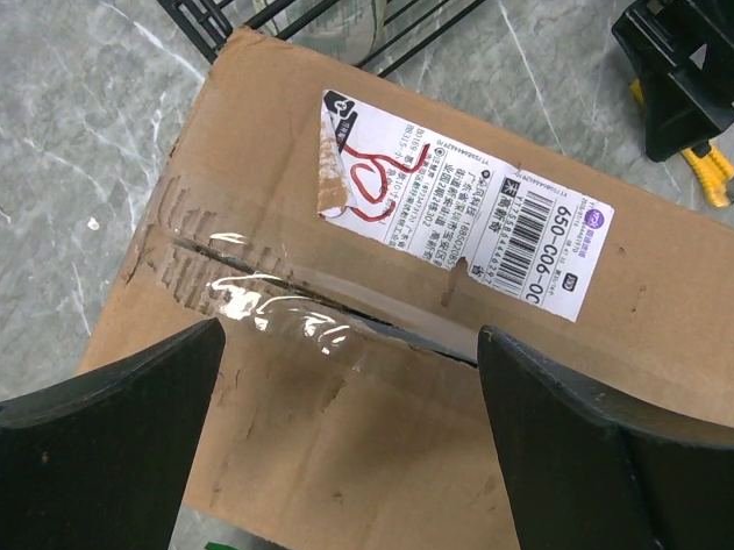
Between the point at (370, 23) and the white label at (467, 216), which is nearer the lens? The white label at (467, 216)
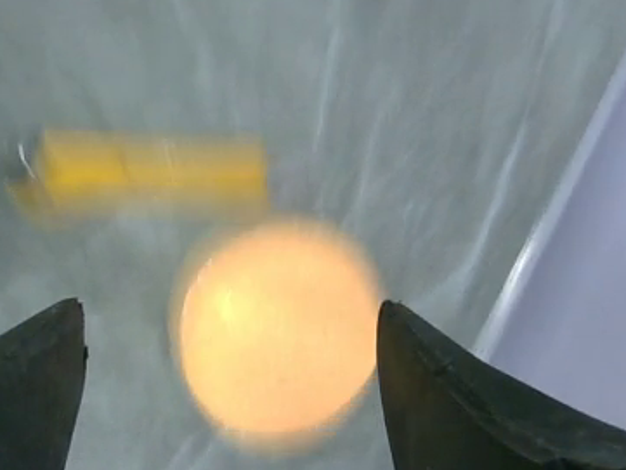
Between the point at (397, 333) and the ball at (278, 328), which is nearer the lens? The point at (397, 333)
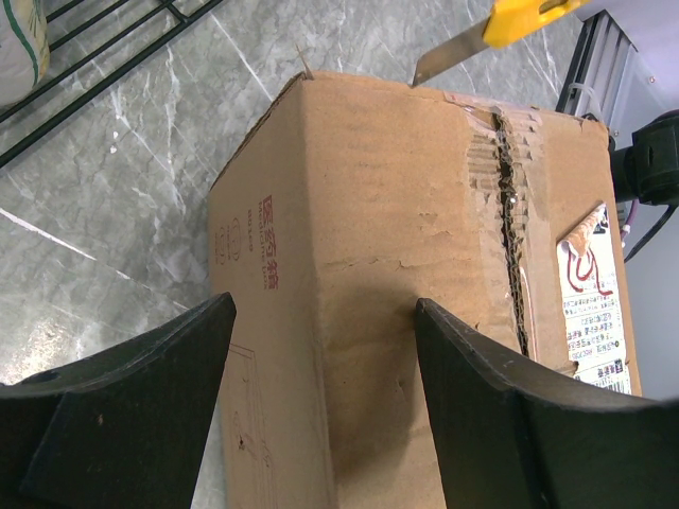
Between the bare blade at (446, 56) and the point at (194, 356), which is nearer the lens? The point at (194, 356)
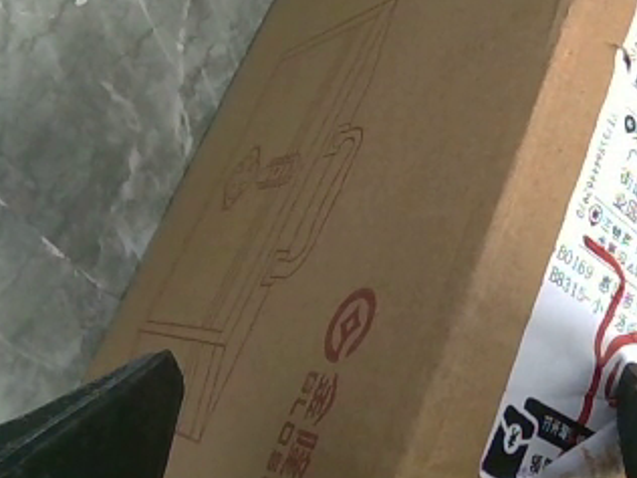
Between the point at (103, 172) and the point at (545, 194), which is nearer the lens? The point at (545, 194)
